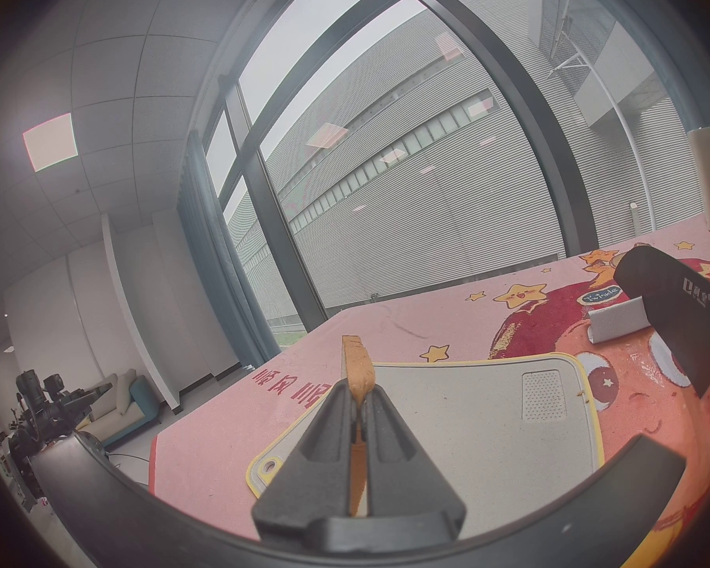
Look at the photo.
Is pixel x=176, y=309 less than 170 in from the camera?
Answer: Yes
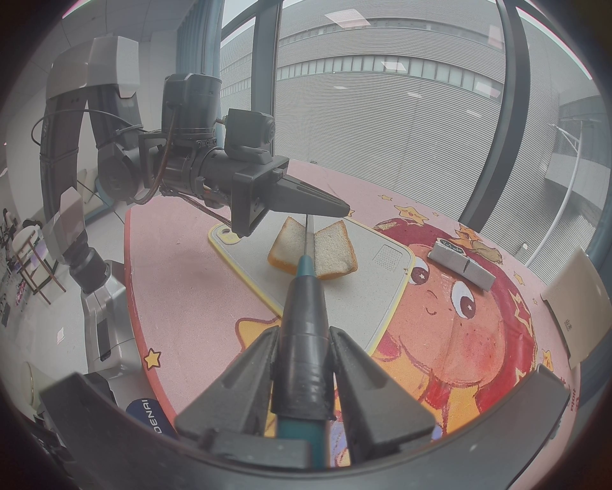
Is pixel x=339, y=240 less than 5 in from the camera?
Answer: No
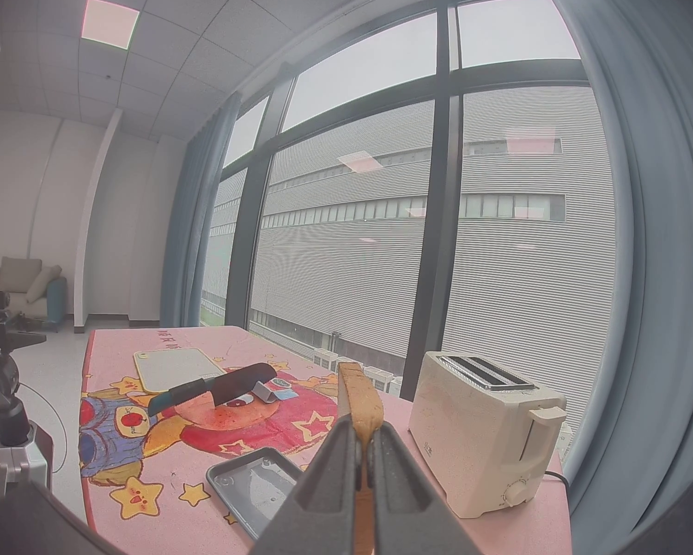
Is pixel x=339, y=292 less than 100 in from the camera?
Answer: Yes
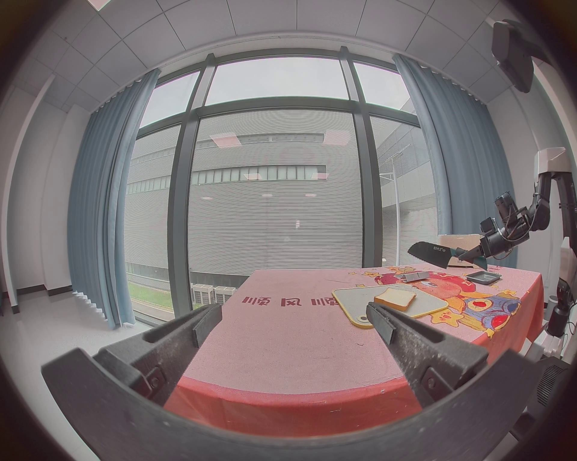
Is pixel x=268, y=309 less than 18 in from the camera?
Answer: Yes
